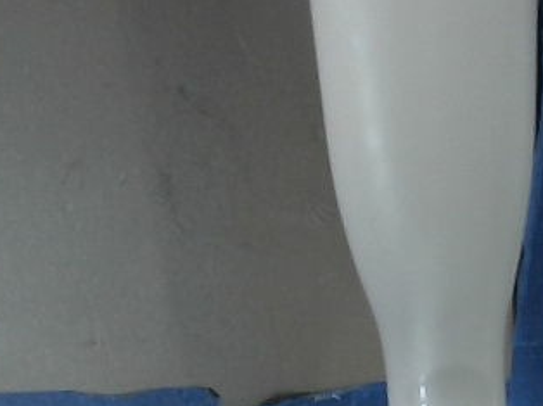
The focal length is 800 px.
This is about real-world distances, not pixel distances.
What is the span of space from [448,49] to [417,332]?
0.051 m

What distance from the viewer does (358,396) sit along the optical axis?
21.2 centimetres

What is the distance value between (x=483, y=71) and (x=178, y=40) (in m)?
0.080

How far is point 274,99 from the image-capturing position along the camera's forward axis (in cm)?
19.3

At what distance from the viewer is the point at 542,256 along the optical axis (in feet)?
0.650

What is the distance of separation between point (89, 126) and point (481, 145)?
3.90 inches

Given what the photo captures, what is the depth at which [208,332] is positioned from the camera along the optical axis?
210 millimetres

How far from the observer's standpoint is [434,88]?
5.36 inches

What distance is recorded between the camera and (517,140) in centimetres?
13.9

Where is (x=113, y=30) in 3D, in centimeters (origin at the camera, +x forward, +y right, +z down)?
(19.1, -3.5, -3.9)

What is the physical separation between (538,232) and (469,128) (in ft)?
0.232

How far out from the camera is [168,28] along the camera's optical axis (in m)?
0.190

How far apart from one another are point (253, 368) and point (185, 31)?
86 mm

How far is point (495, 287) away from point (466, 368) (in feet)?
0.053

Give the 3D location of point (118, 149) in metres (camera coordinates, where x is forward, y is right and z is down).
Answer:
(0.198, -0.036, -0.012)

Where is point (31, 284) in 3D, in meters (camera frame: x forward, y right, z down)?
(0.209, -0.060, 0.021)

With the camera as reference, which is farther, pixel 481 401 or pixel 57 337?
pixel 57 337

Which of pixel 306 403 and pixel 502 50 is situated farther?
pixel 306 403

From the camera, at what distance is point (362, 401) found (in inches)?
8.37

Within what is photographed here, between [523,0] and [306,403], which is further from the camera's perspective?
[306,403]

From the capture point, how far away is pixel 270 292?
206mm
